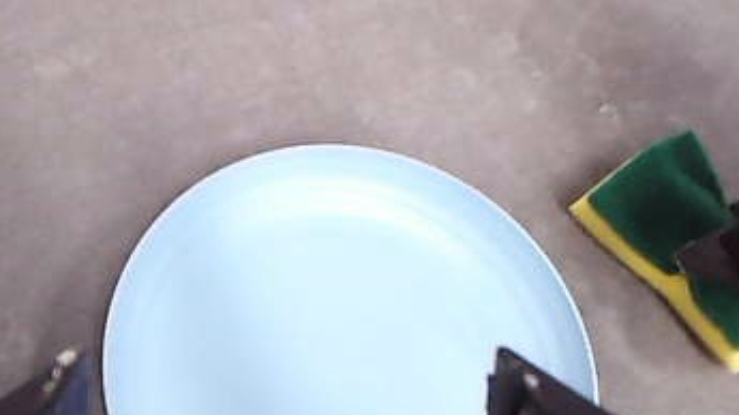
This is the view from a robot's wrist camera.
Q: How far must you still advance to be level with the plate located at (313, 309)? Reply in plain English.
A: The fingertips would draw level with the plate after a forward move of 10.3 inches.
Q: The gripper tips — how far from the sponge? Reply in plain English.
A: The distance separating the sponge from the fingertips is 13.9 inches.
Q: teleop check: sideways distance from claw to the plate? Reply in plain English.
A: Taken left-right from the claw, the plate is located 0.4 inches to the right.
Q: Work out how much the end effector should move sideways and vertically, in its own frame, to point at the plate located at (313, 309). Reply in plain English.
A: To line the gripper up with the plate located at (313, 309) in its own frame, it should move 0.4 inches to the right and 4.9 inches down.
